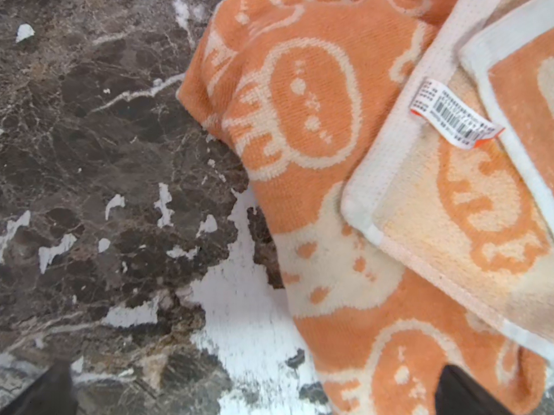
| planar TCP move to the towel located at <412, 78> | Right by 71 mm / up by 49 mm. |
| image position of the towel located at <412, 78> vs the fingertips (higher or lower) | Higher. |
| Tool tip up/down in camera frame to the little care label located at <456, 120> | Up. |
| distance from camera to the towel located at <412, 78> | 160 mm. |
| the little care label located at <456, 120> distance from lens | 159 mm. |
